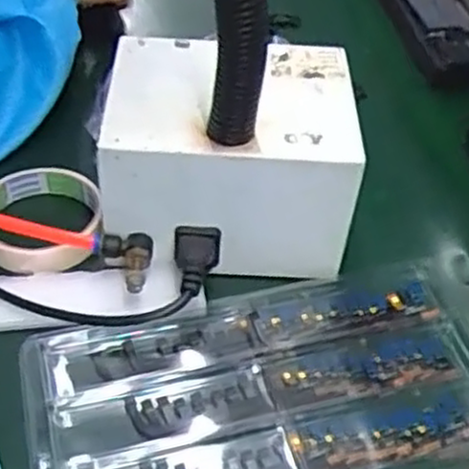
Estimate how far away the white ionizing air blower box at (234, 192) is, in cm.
49.3
